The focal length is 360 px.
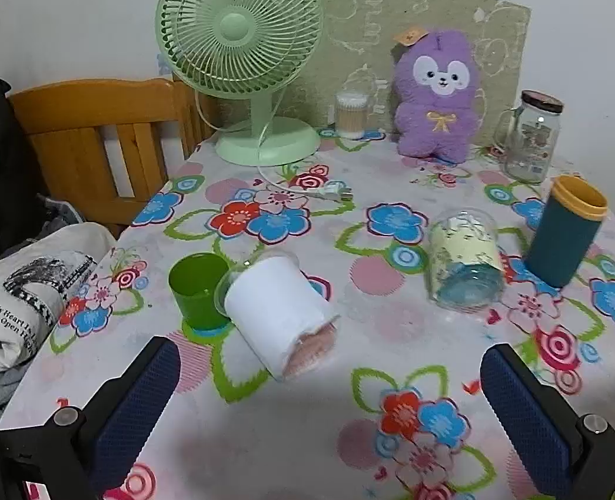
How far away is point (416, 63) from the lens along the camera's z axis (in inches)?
19.57

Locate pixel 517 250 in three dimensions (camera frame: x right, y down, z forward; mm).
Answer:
(247, 3, 378)

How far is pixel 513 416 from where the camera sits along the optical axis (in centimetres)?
8.2

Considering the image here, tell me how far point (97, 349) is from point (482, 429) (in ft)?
1.065

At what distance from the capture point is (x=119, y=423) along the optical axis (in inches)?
2.84

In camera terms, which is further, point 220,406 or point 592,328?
point 592,328

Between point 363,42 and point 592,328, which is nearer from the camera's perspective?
point 592,328

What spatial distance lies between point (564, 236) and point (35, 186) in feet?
3.613

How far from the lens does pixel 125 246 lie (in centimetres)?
38.9

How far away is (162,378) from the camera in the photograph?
0.324 feet

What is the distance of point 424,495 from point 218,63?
0.486m

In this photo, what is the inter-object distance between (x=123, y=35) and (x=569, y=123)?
3.024 ft

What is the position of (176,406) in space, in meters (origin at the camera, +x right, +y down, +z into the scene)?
(-0.100, 0.118, 0.244)

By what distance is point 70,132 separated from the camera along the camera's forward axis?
0.691 m

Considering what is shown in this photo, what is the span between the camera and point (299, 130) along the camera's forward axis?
0.587 m

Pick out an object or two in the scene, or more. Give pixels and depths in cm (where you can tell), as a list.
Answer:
- glass jar (534, 138)
- wooden chair (101, 144): 72.7 cm
- green cup (198, 291)
- pale printed label (466, 262): 27.7 cm
- white label (282, 315): 24.0 cm
- green desk fan (242, 44): 38.3 cm

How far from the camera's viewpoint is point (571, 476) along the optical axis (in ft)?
0.165

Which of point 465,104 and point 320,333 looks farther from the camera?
point 465,104
